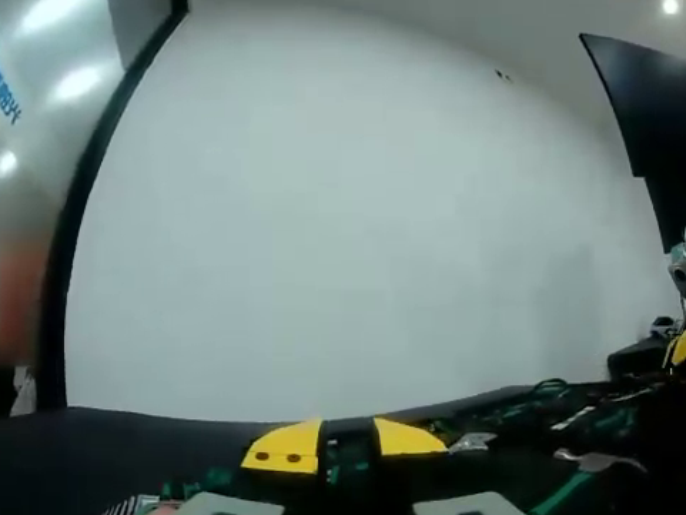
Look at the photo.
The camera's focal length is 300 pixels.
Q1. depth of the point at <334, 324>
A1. 669 millimetres

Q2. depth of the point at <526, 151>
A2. 1139 millimetres

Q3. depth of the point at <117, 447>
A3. 238 millimetres

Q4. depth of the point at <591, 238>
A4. 1125 millimetres

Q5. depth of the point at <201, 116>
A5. 748 millimetres

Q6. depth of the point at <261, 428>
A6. 475 millimetres

